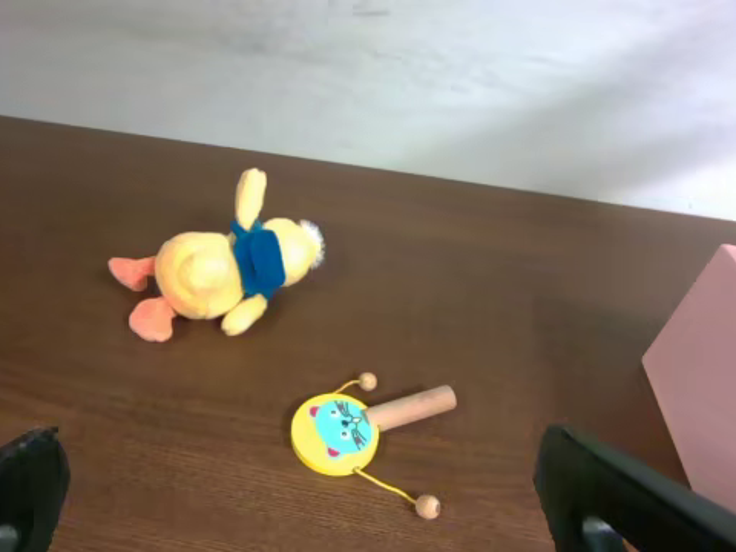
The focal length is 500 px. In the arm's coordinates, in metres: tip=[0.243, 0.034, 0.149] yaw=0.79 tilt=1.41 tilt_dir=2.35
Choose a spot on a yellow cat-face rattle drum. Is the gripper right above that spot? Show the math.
Yellow cat-face rattle drum: at (336, 427)
Going straight down, the gripper lands: below the image
Gap right in the image ≈ 0.032 m
Gap up in the image ≈ 0.123 m
Image right, in the arm's axes = (cos(yaw), sin(yaw)) = (cos(0.79), sin(0.79)) = (0.704, 0.710)
Image up, in the arm's axes = (-sin(yaw), cos(yaw)) = (-0.710, 0.704)
Move = gap right * image right + gap up * image up = 0.032 * (0.704, 0.710) + 0.123 * (-0.710, 0.704) = (-0.065, 0.109) m
Target = tip + move = (0.243, 0.034) + (-0.065, 0.109) = (0.178, 0.143) m
Distance to move = sqrt((-0.065)^2 + 0.109^2) = 0.127 m
Lined up (within 0.02 m)? 0.127 >= 0.02, so no
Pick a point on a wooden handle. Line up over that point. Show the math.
Wooden handle: at (404, 411)
Going straight down, the gripper lands: below the image
Gap right in the image ≈ 0.072 m
Gap up in the image ≈ 0.136 m
Image right, in the arm's axes = (cos(yaw), sin(yaw)) = (cos(0.79), sin(0.79)) = (0.704, 0.710)
Image up, in the arm's axes = (-sin(yaw), cos(yaw)) = (-0.710, 0.704)
Move = gap right * image right + gap up * image up = 0.072 * (0.704, 0.710) + 0.136 * (-0.710, 0.704) = (-0.046, 0.147) m
Target = tip + move = (0.243, 0.034) + (-0.046, 0.147) = (0.197, 0.181) m
Distance to move = sqrt((-0.046)^2 + 0.147^2) = 0.154 m
Lined up already (within 0.02 m)? 0.154 >= 0.02, so no
